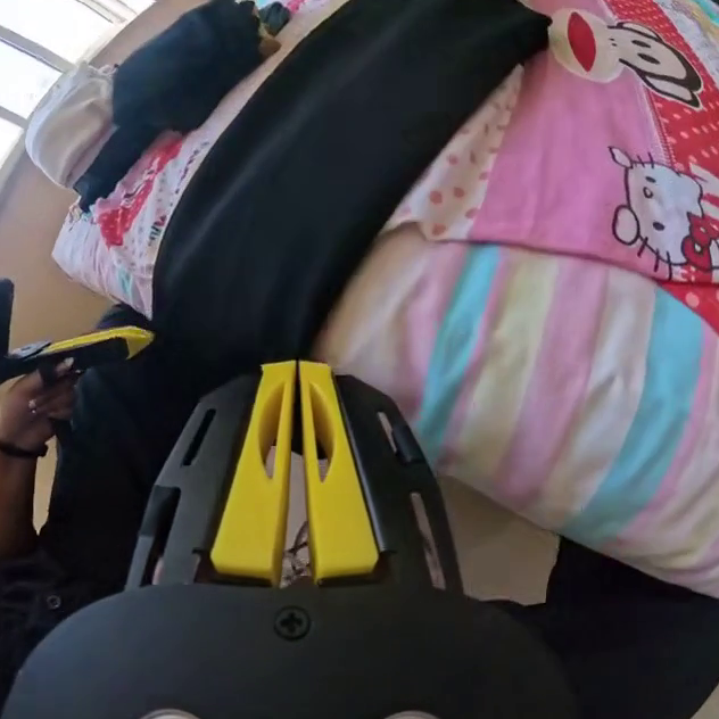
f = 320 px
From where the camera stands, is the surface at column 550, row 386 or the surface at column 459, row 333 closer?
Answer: The surface at column 550, row 386 is nearer the lens.
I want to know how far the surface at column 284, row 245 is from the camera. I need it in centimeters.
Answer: That's 19.8 centimeters.
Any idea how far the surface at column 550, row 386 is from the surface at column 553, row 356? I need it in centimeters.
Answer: Best guess: 1.3 centimeters.
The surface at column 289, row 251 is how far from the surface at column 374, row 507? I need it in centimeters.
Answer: I'd say 17.0 centimeters.
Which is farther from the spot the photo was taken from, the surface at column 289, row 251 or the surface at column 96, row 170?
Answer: The surface at column 96, row 170 is more distant.
